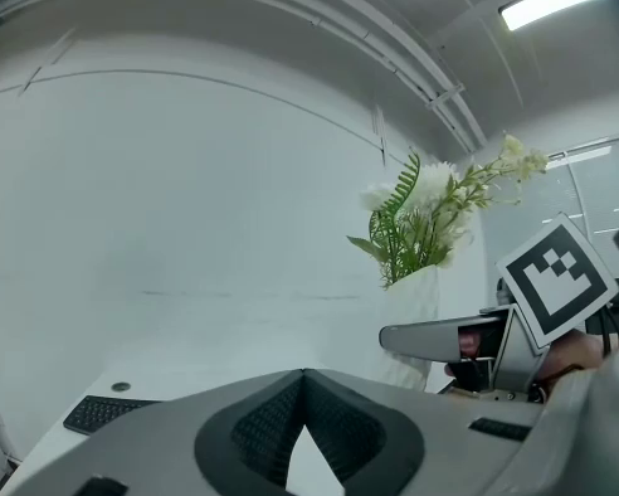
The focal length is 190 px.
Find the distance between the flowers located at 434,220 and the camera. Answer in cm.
about 19 centimetres
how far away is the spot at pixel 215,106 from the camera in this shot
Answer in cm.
about 94 centimetres
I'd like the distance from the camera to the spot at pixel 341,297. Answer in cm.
about 107 centimetres
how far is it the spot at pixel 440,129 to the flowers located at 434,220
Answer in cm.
about 336 centimetres
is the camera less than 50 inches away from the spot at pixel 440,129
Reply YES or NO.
NO
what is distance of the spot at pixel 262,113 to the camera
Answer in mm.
about 1081 millimetres
